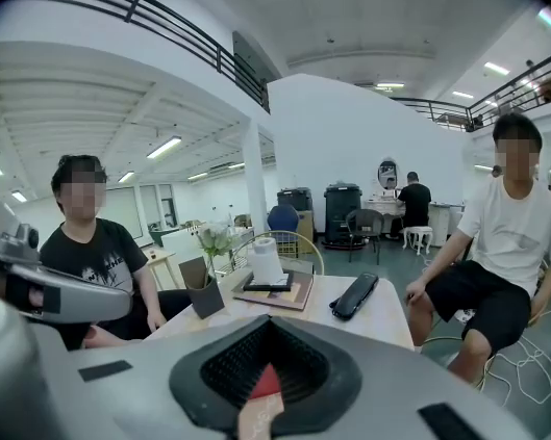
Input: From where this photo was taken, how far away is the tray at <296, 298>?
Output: roughly 15.6 inches
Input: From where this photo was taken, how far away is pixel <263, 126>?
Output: roughly 109.9 inches
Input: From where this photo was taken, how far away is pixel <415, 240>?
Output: roughly 78.2 inches
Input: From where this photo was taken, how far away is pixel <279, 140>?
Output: roughly 122.7 inches
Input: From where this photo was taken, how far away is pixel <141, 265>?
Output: roughly 22.9 inches
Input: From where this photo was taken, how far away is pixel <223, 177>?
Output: roughly 183.8 inches
